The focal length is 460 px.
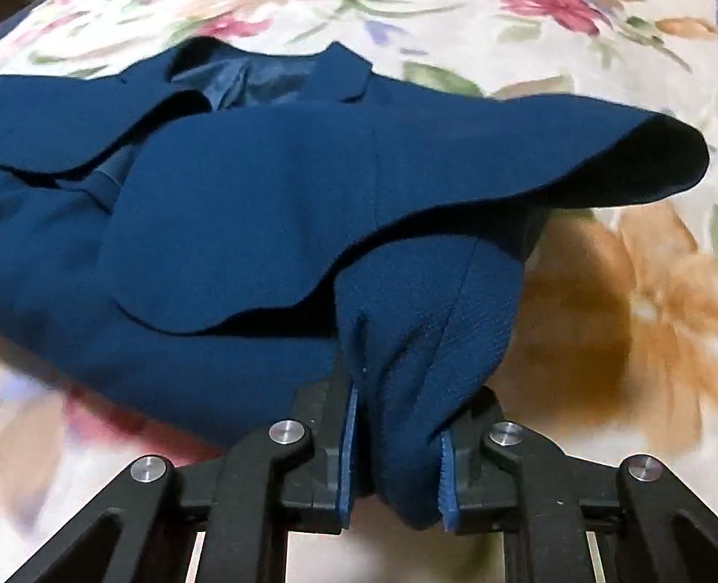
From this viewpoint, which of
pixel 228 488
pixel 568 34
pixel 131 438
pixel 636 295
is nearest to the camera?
pixel 228 488

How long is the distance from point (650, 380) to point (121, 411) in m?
0.25

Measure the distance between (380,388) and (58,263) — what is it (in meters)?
0.14

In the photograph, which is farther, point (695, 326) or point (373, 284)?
point (695, 326)

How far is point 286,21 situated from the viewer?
42.4 centimetres

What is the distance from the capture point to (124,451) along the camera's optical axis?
0.570 ft

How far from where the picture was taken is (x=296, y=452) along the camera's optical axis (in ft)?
0.25

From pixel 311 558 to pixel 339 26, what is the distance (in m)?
0.45

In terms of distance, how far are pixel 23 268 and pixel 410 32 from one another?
39.8 cm

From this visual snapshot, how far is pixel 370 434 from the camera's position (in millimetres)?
91

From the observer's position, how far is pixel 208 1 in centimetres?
48.4

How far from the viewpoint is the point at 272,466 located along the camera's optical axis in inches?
2.84

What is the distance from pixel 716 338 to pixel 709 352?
0.01m

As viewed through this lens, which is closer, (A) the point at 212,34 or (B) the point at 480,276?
(B) the point at 480,276

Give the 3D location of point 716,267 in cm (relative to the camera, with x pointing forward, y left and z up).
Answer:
(21.6, -21.8, 0.7)

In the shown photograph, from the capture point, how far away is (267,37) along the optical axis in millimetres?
403

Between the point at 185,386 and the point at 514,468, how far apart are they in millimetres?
99

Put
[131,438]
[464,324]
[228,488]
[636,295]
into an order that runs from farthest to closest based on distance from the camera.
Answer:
1. [636,295]
2. [131,438]
3. [464,324]
4. [228,488]

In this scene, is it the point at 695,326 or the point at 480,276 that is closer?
the point at 480,276

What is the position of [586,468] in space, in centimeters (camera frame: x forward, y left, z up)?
(7.1, -4.0, -3.4)

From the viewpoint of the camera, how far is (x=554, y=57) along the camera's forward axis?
0.35 meters

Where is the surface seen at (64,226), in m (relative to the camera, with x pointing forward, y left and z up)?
(0.159, 0.123, 0.022)

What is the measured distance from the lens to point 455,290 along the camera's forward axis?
0.308ft
